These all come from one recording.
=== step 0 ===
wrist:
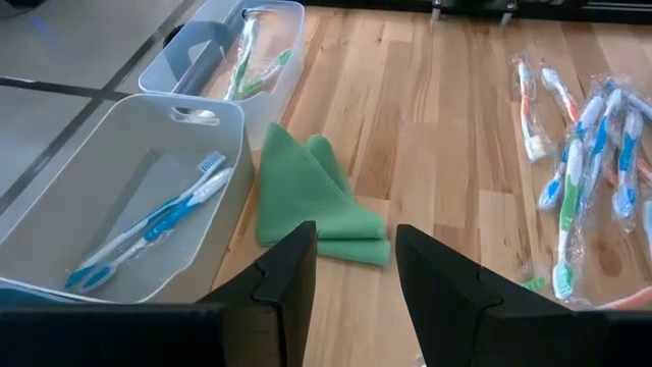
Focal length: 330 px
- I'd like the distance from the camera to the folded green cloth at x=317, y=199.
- about 33.1cm
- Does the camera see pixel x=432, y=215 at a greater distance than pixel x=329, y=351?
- yes
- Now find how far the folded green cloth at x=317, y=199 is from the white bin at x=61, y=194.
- about 22.3cm
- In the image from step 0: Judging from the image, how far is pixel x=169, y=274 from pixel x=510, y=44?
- about 53.6cm
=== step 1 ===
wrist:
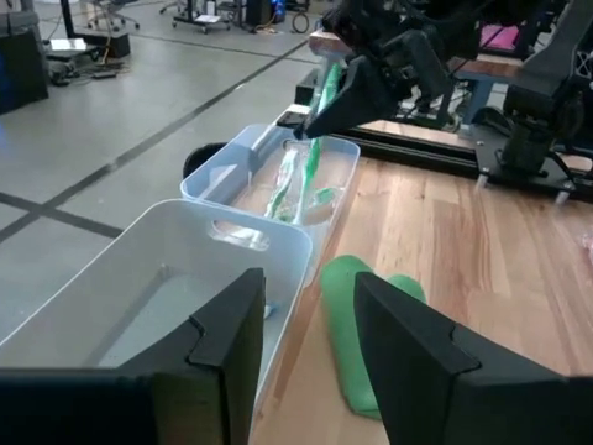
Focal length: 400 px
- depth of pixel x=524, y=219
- about 53.2cm
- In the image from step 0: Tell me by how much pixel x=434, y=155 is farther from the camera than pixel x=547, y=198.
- about 5.2cm
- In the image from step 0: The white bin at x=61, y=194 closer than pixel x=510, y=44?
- yes
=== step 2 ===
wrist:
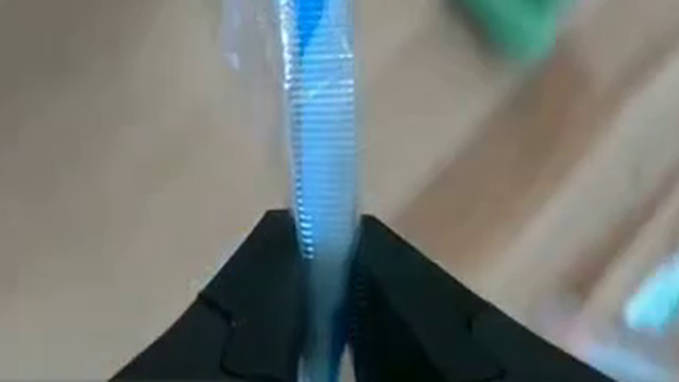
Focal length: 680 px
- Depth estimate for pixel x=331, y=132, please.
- about 9.3cm
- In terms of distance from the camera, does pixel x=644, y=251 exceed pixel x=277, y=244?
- yes
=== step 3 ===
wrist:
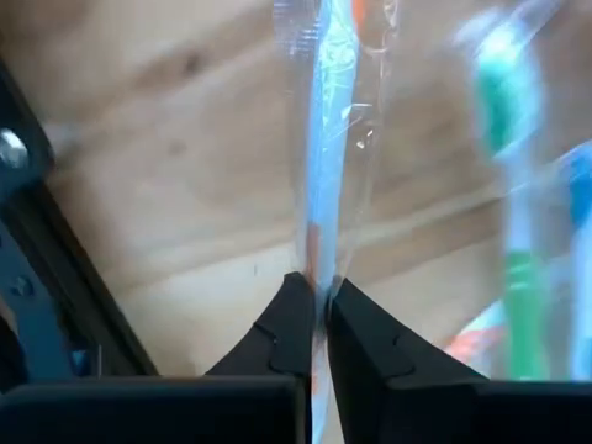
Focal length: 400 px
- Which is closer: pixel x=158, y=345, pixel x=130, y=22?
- pixel x=130, y=22
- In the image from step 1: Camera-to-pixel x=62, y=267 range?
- about 156.5cm
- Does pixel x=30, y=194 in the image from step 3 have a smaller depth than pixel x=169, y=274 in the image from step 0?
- yes
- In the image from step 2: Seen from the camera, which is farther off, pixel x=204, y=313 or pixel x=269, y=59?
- pixel x=269, y=59
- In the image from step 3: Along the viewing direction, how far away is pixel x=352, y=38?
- about 12.5cm
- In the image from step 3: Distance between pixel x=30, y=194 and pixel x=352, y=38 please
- about 12.4cm
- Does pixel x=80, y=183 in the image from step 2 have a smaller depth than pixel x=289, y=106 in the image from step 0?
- yes
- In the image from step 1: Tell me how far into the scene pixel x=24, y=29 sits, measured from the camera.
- about 285.9cm
